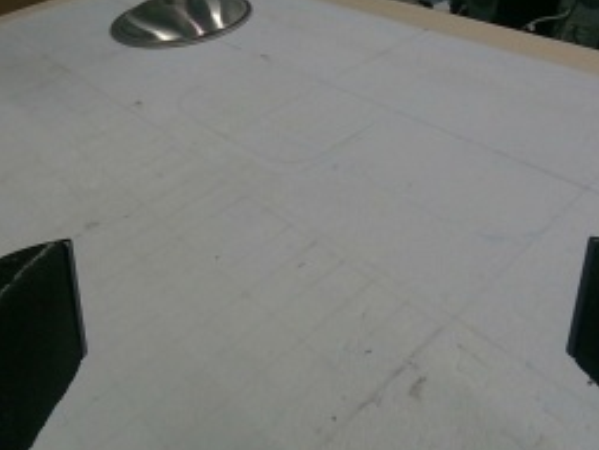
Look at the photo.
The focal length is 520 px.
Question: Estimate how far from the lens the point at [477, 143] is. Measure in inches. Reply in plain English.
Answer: The z-distance from the camera to the point at [477, 143] is 13.0 inches.

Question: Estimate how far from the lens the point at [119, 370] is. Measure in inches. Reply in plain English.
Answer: The z-distance from the camera to the point at [119, 370] is 8.6 inches.

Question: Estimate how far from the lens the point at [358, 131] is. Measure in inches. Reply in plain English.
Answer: The z-distance from the camera to the point at [358, 131] is 13.8 inches.

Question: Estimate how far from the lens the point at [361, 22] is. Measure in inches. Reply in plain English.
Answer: The z-distance from the camera to the point at [361, 22] is 19.3 inches.

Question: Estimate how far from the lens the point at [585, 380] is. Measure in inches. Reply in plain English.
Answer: The z-distance from the camera to the point at [585, 380] is 8.0 inches.

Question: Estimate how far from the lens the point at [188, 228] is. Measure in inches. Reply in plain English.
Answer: The z-distance from the camera to the point at [188, 228] is 11.2 inches.

